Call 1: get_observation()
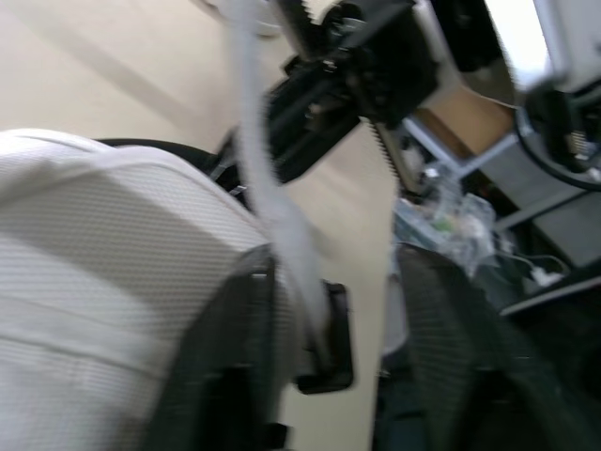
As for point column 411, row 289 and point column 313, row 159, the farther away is point column 313, row 159.
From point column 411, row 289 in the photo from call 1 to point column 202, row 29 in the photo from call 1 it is 20 cm.
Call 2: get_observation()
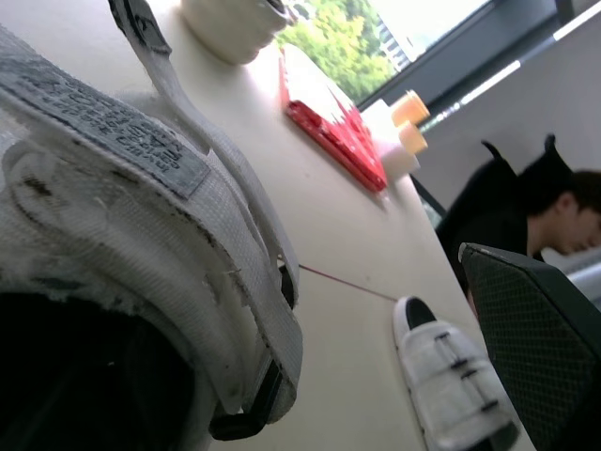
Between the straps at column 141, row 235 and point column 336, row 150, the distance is 44 cm.
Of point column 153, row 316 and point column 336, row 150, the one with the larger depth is point column 336, row 150.
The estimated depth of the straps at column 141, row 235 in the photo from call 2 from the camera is 6 cm.
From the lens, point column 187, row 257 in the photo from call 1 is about 9 cm away.
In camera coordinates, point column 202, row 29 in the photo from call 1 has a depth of 21 cm.
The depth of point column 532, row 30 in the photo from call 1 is 9 cm.
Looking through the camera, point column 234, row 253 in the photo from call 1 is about 10 cm away.
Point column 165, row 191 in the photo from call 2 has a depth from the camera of 6 cm.
